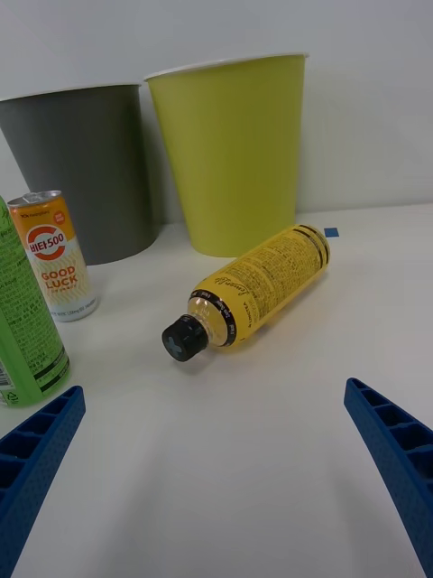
Prompt: If the gray bin at x=96, y=149 were pushed a little toward the right edge of the frame, would it get farther from the centre?
Response: no

Prompt: After flipping this image so top swaps with bottom, is the gray bin at x=96, y=149 on the left or right?
Response: left

